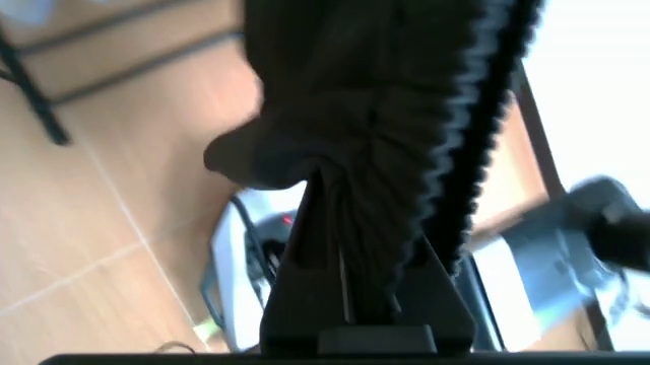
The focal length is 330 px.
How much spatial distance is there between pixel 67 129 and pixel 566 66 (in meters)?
1.805

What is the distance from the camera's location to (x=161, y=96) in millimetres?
1113

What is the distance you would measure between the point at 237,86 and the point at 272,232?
1.799ft

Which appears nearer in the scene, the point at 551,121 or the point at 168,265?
the point at 168,265

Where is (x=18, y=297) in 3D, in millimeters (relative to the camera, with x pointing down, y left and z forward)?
(359, 927, 1004)

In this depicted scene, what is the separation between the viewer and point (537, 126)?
1505 millimetres

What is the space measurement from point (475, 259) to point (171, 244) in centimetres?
101.4

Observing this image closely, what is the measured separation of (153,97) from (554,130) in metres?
1.636

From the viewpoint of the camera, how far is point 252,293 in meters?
0.970

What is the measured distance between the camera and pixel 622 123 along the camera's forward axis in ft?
3.984

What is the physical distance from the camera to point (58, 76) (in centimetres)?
102.5

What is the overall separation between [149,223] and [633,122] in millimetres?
1734

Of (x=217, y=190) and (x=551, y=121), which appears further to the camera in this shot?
(x=551, y=121)

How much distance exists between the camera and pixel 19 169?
3.296 feet

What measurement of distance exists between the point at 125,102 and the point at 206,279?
63.7 centimetres

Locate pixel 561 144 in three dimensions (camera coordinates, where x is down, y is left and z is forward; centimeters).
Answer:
(-16.2, -106.7, 147.4)

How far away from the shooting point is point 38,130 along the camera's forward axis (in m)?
1.014

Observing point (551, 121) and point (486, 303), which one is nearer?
point (486, 303)

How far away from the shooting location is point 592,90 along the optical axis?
4.110ft

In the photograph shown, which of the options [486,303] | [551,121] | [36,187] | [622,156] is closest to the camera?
[486,303]

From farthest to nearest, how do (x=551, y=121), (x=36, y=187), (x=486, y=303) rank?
1. (x=551, y=121)
2. (x=36, y=187)
3. (x=486, y=303)

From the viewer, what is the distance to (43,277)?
40.20 inches

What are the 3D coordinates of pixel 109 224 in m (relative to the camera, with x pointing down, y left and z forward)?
(0.143, 0.695, 1.075)
